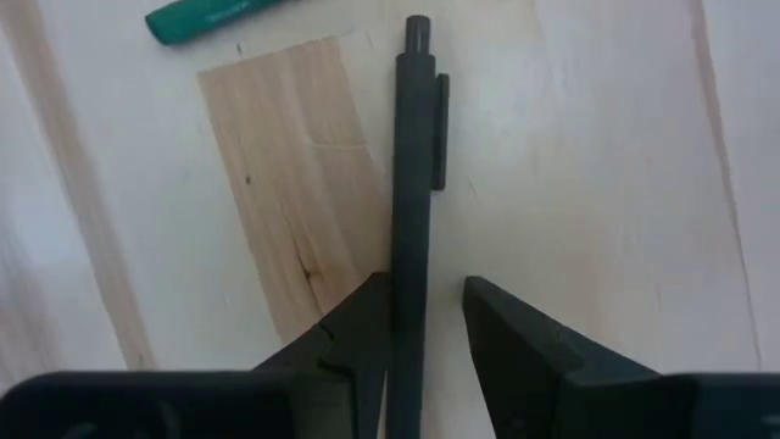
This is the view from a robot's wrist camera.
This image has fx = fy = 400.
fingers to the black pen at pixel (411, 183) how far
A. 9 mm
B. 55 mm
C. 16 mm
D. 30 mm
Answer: D. 30 mm
